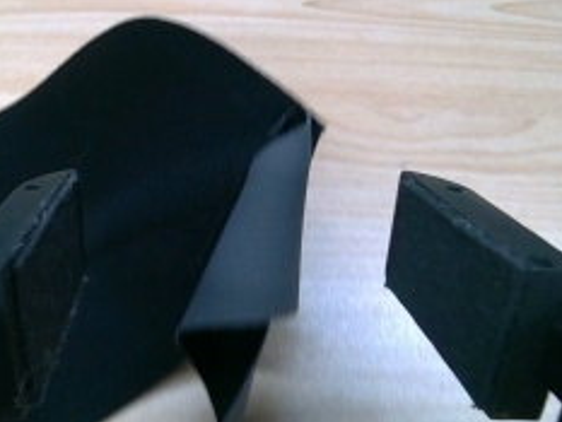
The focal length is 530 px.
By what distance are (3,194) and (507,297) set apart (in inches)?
6.64

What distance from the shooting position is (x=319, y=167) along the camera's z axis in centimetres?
18.7

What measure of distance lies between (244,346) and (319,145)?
0.077 metres

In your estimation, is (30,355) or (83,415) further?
(83,415)

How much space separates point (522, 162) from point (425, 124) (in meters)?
0.033

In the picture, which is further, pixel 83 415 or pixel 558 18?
pixel 558 18

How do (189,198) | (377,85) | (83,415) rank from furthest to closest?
(377,85) > (189,198) > (83,415)

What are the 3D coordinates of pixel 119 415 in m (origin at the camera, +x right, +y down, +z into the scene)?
(-0.045, 0.058, 0.144)

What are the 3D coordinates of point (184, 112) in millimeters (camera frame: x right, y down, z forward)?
(-38, -39, 201)

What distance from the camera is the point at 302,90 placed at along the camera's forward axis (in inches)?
8.13

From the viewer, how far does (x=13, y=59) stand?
0.220m

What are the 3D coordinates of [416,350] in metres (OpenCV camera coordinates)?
(0.036, 0.039, 0.155)

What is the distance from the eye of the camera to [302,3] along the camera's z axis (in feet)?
0.766

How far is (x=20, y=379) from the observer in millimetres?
68

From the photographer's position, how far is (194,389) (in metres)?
0.148

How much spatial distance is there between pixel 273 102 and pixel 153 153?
50 millimetres

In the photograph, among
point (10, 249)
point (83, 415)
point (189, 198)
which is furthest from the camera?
point (189, 198)

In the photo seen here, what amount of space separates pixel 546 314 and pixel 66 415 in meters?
0.125

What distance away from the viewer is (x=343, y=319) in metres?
0.159

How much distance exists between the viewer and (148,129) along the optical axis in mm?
196

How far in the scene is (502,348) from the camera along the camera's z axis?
7.8 centimetres

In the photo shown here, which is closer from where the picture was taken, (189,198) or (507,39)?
(189,198)

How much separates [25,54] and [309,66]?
0.420ft
